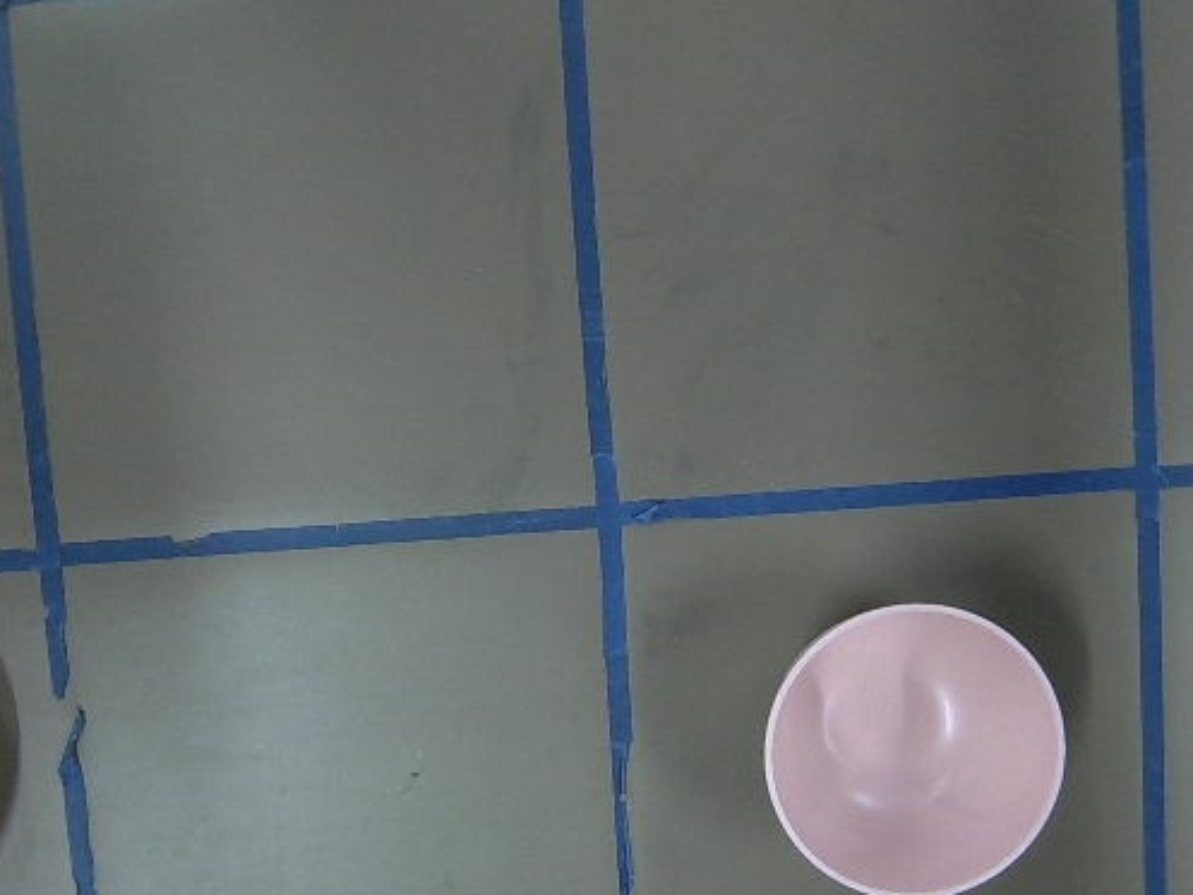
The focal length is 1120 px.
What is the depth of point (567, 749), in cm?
49.0
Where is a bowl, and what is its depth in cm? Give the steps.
Position in the image: (918, 723)
Endpoints: (766, 752), (1064, 752)
Apparent span = 1064 - 766 = 298 px
True span ≈ 11.7 cm
Depth = focal length · true span / apparent span = 1120 · 11.7 / 298 = 44.0 cm
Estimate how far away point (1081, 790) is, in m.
0.494
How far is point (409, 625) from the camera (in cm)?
48.4
